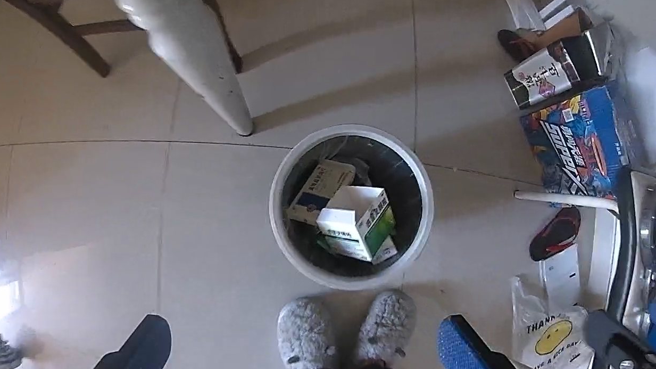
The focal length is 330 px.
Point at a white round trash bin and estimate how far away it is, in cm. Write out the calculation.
Pixel: (398, 171)
Edges: (285, 157), (417, 256)
Size in the image = √((417 - 285)² + (256 - 157)²) = 165 px
Physical size ≈ 25.0 cm
Depth = focal length × physical size / size in the image = 330 × 25.0 / 165 = 50.0 cm
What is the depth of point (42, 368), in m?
0.725
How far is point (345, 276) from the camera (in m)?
0.494
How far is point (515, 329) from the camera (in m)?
0.704
